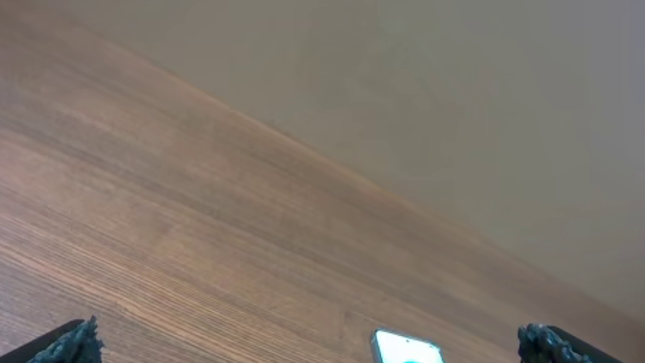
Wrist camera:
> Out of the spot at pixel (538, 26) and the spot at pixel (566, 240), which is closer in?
Closer: the spot at pixel (538, 26)
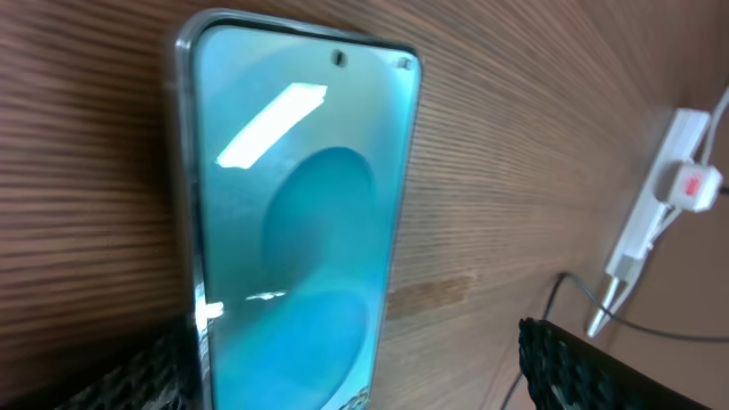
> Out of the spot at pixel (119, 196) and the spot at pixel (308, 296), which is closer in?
Closer: the spot at pixel (119, 196)
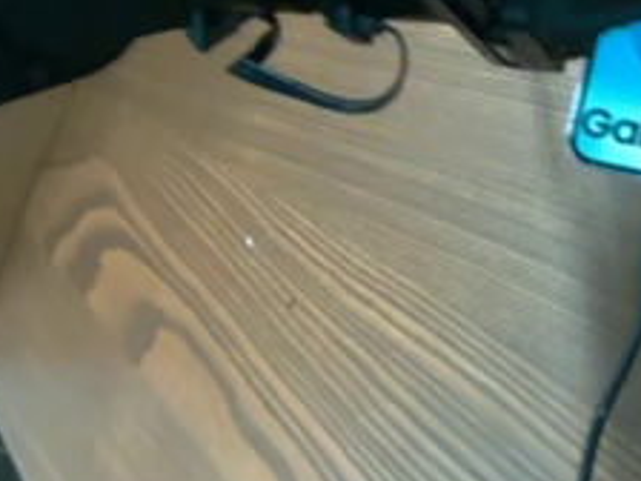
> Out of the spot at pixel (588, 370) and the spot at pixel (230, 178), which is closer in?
Closer: the spot at pixel (588, 370)
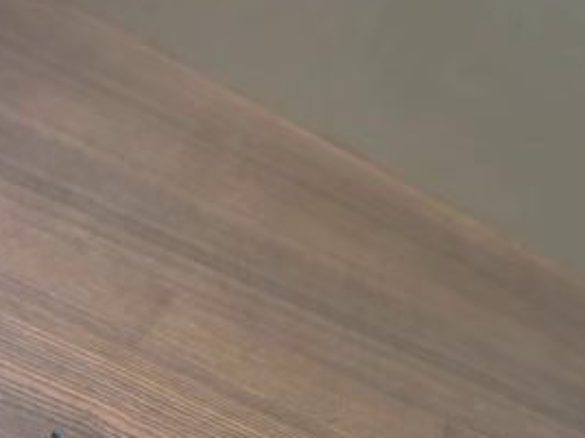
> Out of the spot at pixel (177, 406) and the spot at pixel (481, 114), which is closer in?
Closer: the spot at pixel (177, 406)
